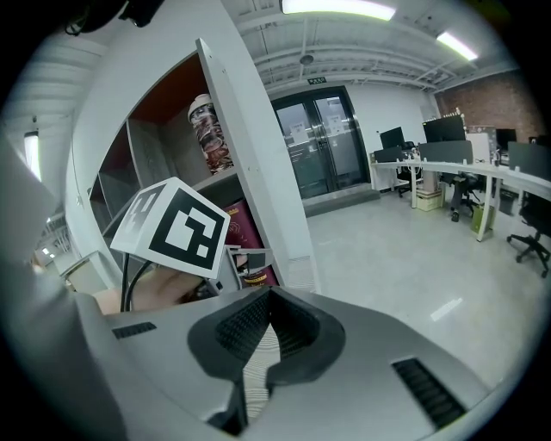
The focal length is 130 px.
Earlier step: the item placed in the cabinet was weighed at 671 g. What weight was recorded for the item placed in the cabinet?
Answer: The item's recorded weight was 671 g.
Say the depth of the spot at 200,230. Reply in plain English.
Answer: The depth at the spot at 200,230 is 9.7 cm.
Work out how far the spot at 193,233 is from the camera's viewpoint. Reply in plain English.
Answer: From the lens, the spot at 193,233 is about 9.2 cm away.
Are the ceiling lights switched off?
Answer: No, they are lit.
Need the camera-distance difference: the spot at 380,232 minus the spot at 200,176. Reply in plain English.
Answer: The distance from the camera to the spot at 380,232 exceeds that to the spot at 200,176 by 105.4 cm.
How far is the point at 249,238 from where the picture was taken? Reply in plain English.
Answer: The point at 249,238 sits 20.3 cm from the camera.
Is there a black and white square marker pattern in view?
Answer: Yes, there is.
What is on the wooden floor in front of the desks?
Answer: The floor isn't wooden; it's smooth, pale and shiny.
